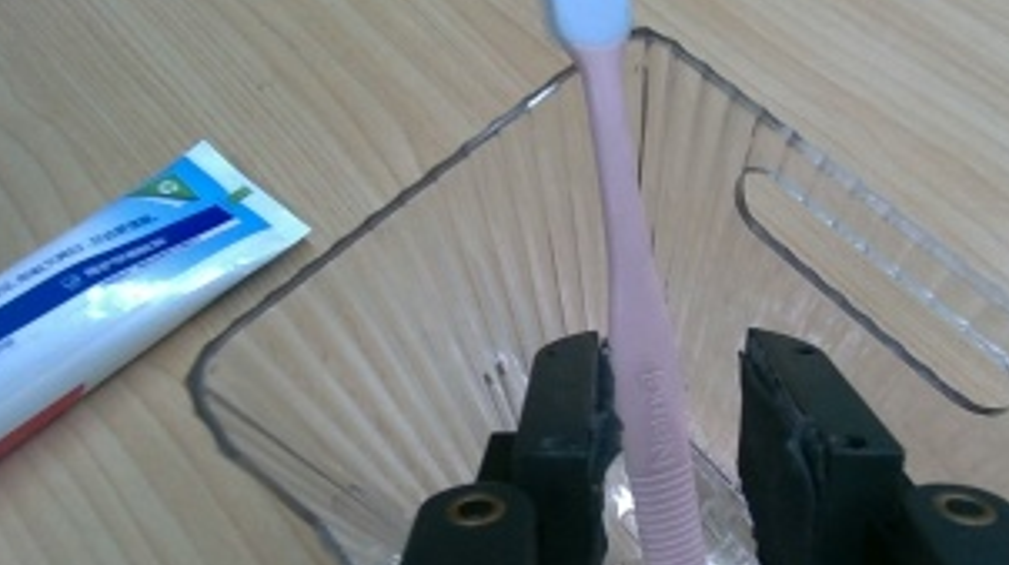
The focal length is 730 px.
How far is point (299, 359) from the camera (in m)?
0.115
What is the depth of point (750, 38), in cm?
28.3
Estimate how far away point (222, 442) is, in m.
0.098
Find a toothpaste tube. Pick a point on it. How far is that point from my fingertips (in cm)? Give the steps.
Where the fingertips would meet: at (666, 406), depth ~ 11.2 cm
Toothpaste tube: at (41, 332), depth ~ 20.0 cm
Forward = object depth - fingertip depth = 20.0 - 11.2 = 8.8 cm
Right of the fingertips ~ -16.7 cm
Down from the fingertips ~ -1.4 cm
Straight-line distance = sqrt(forward**2 + right**2 + down**2) = sqrt(8.8**2 + (-16.7)**2 + (-1.4)**2) = 18.9 cm
